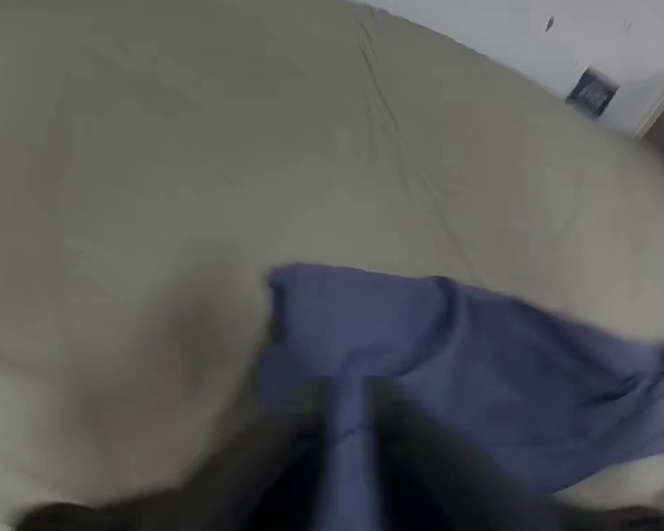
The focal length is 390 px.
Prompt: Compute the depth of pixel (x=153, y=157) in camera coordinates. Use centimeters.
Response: The depth is 28.7 centimeters.

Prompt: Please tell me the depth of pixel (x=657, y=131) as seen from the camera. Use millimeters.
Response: Approximately 1071 millimeters.

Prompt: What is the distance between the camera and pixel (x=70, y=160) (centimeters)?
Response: 25.4 centimeters or so.

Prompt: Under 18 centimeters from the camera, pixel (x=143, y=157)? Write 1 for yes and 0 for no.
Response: 0

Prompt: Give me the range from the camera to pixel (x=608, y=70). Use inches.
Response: Estimated at 39.1 inches.

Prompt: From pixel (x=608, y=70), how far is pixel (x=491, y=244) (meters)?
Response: Just about 1.188 meters.

